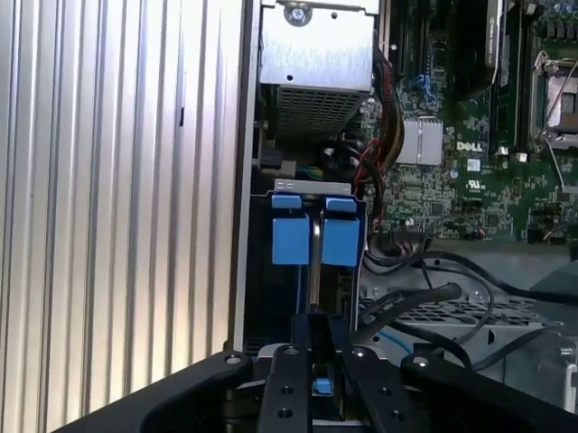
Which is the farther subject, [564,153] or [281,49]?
[564,153]

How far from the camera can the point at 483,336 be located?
270 millimetres

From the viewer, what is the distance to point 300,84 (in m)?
0.194

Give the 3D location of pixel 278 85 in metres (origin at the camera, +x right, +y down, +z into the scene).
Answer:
(-0.005, -0.074, 0.195)

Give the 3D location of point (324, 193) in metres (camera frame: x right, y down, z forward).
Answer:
(0.021, -0.016, 0.204)

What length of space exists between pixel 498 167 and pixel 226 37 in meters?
0.302

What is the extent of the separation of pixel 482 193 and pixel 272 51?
0.267 meters

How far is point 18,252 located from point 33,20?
22.1 cm

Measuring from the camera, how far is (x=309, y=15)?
0.195 m

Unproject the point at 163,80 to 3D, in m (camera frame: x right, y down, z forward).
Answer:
(-0.123, -0.139, 0.350)

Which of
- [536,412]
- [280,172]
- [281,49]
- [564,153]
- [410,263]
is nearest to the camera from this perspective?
[536,412]

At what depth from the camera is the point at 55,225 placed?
0.335m

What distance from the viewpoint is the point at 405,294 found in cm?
35.4

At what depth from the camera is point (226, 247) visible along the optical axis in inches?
13.85

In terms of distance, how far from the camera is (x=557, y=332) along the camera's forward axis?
0.745ft

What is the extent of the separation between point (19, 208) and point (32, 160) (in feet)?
0.157

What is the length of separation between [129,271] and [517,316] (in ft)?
1.149

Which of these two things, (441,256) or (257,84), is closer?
(257,84)

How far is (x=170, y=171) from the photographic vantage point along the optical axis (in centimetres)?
34.8

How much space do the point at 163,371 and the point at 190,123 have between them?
9.55 inches

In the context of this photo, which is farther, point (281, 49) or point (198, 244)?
point (198, 244)

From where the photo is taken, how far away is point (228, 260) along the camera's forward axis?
0.352 meters

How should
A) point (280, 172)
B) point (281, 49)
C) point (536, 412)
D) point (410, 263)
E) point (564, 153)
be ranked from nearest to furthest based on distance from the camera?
point (536, 412) < point (281, 49) < point (280, 172) < point (410, 263) < point (564, 153)
